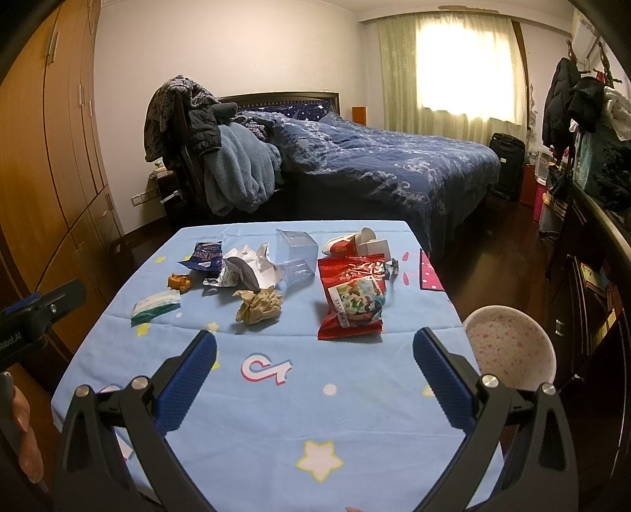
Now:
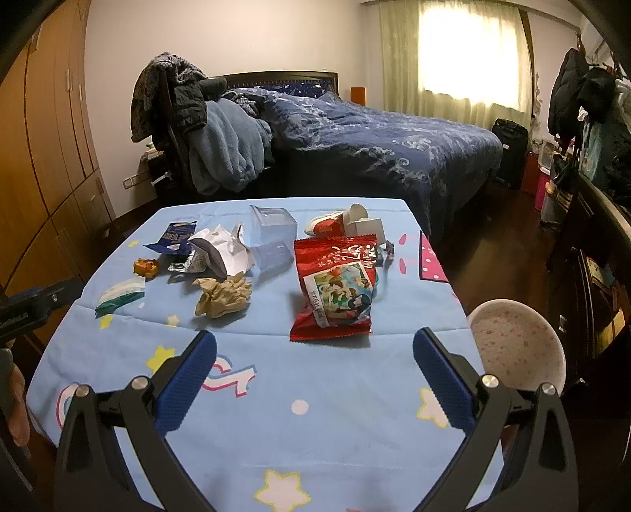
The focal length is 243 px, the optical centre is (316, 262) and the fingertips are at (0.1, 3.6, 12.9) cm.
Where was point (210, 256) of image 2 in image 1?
[243, 272]
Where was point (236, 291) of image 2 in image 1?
[271, 301]
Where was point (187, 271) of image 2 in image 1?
[220, 285]
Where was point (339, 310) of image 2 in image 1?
[358, 313]
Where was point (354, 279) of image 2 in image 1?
[368, 289]
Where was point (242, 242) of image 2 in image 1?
[269, 260]
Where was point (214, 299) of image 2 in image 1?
[253, 308]
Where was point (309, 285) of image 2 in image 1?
[333, 295]
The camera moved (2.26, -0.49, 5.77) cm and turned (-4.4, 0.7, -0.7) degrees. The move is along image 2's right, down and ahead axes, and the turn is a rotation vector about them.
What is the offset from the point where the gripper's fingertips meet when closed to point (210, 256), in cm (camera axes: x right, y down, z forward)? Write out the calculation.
In image 1: (243, 272)
Lens distortion: too large to triangulate
Depth by eye ≈ 28.2 cm
Right of the camera ≈ -13.1 cm
Down from the camera ≈ -0.7 cm
From the fingertips = (right, down, depth) - fingertips = (-13.1, -0.7, 28.2) - (0.1, 3.6, 12.9) = (-13.2, -4.3, 15.3) cm
Would closing now pinch that exact spot? no
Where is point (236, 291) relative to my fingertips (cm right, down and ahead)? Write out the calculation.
In image 1: (271, 301)
Lens distortion: too large to triangulate
Depth by eye ≈ 23.7 cm
Right of the camera ≈ -8.1 cm
Down from the camera ≈ 3.0 cm
From the fingertips = (right, down, depth) - fingertips = (-8.1, 3.0, 23.7) - (0.1, 3.6, 12.9) = (-8.2, -0.6, 10.8) cm
Would closing now pinch that exact spot? no
